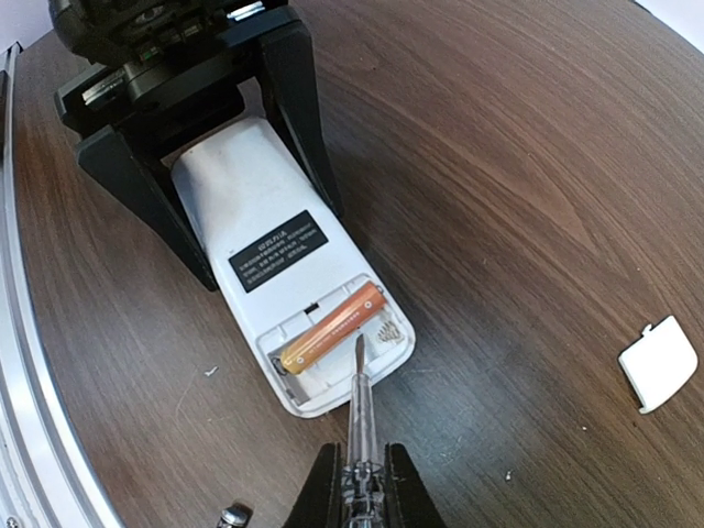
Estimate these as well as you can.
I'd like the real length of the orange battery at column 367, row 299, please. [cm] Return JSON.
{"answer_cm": 4.2}
